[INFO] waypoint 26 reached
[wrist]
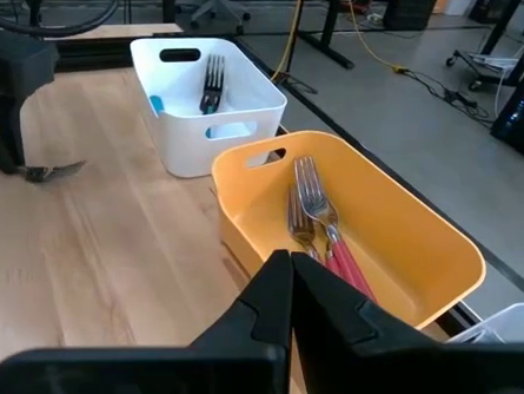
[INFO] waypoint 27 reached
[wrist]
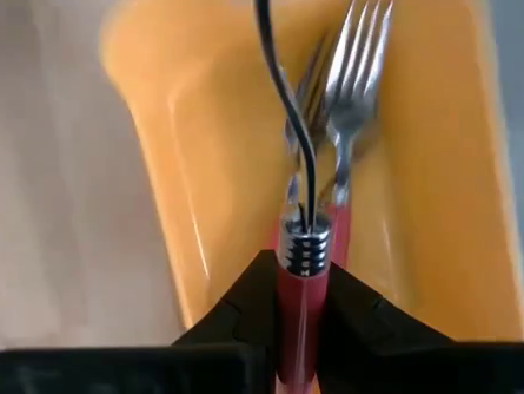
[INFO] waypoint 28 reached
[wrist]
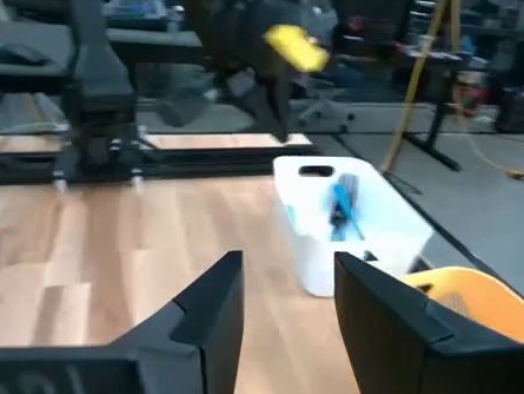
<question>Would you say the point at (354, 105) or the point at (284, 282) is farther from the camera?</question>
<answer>the point at (354, 105)</answer>
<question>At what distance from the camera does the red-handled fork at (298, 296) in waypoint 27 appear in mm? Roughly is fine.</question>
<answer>approx. 74 mm</answer>
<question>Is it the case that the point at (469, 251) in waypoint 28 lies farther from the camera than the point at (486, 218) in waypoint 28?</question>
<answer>nope</answer>
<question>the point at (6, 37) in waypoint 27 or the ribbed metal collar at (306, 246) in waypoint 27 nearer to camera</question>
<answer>the ribbed metal collar at (306, 246) in waypoint 27</answer>
